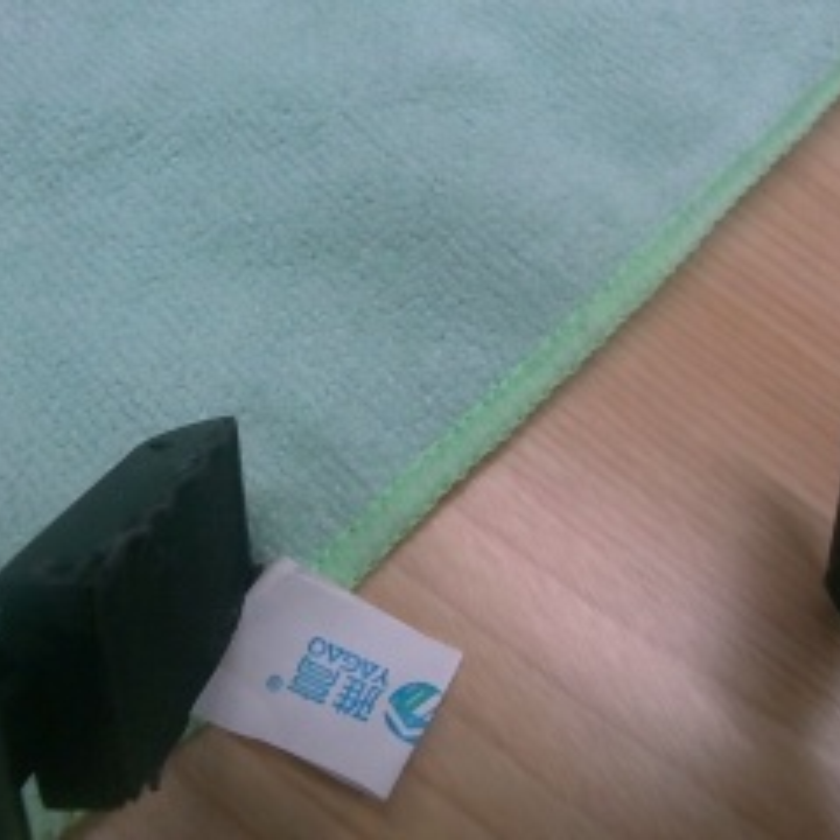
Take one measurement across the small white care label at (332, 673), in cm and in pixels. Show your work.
Real size ≈ 2.0 cm
Endpoints: (293, 751), (367, 604)
Apparent size = √((367 - 293)² + (751 - 604)²) = 165 px
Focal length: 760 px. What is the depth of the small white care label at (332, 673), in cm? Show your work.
Distance = focal length · real size / apparent size = 760 · 2.0 / 165 = 9.2 cm
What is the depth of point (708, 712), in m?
0.097
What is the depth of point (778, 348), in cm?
11.9
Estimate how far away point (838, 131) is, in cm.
13.7
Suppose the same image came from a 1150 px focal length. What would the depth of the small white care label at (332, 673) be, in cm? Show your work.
Distance = focal length · real size / apparent size = 1150 · 2.0 / 165 = 13.9 cm
